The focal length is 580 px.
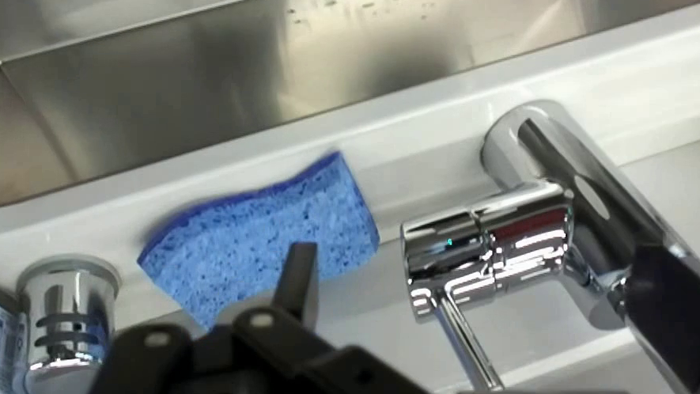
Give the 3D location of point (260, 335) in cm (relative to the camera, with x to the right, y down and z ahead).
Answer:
(-1.7, 2.6, 11.0)

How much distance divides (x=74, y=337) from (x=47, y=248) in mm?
47

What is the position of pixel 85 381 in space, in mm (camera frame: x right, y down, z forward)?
(-118, 82, 260)

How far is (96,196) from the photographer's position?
0.898 feet

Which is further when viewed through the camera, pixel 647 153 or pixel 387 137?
pixel 647 153

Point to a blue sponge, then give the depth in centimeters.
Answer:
(270, 231), 28.9 centimeters

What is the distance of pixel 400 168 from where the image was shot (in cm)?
30.5

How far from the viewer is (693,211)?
32.9cm

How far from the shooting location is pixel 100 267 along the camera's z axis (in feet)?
0.944

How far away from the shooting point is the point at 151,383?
3.76 inches

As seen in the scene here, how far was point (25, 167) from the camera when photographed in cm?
31.2

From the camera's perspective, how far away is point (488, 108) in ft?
0.966

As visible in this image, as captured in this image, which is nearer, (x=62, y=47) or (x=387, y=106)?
(x=387, y=106)

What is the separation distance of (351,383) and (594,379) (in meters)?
0.239

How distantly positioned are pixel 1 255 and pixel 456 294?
0.685ft

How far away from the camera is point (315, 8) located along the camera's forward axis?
0.404m

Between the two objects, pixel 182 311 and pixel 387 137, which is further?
pixel 182 311

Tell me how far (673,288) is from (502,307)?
17.3 cm
